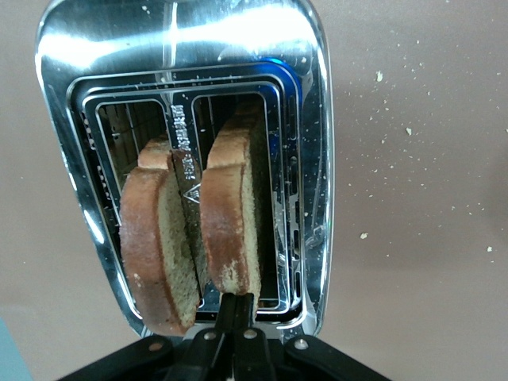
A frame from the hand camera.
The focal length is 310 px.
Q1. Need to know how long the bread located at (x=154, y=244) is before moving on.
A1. ~9.3 cm

